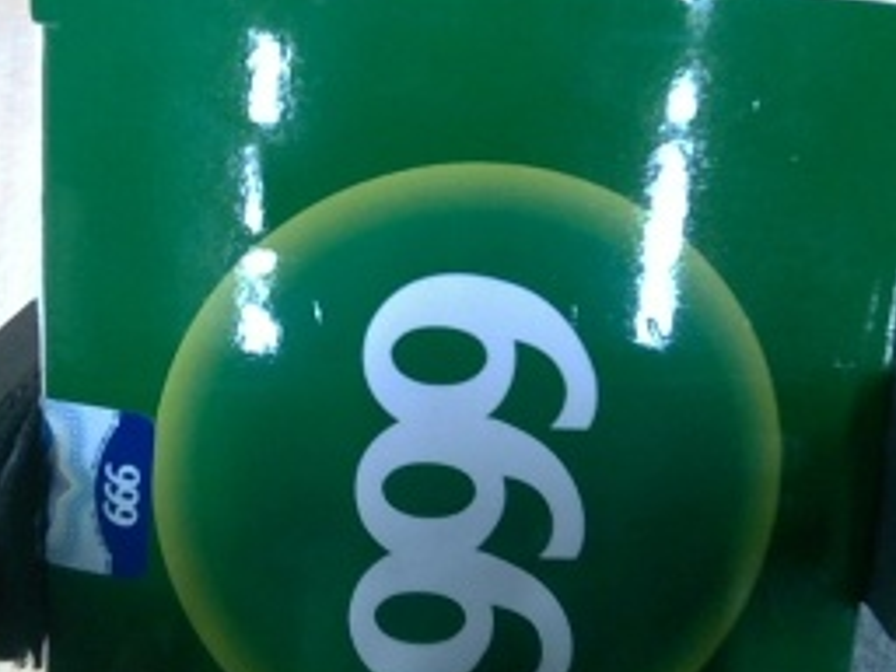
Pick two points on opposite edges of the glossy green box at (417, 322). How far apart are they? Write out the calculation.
Actual size ≈ 7.8 cm
Opposite edges: (47, 322), (894, 322)
Apparent size = 894 - 47 = 847 px
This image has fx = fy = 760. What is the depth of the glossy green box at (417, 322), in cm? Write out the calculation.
Depth = focal length · actual size / apparent size = 760 · 7.8 / 847 = 7.0 cm
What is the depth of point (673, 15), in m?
0.064
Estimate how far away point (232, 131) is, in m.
0.067
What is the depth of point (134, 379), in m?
0.071
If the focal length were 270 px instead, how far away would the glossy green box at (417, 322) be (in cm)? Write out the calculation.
Depth = focal length · actual size / apparent size = 270 · 7.8 / 847 = 2.5 cm
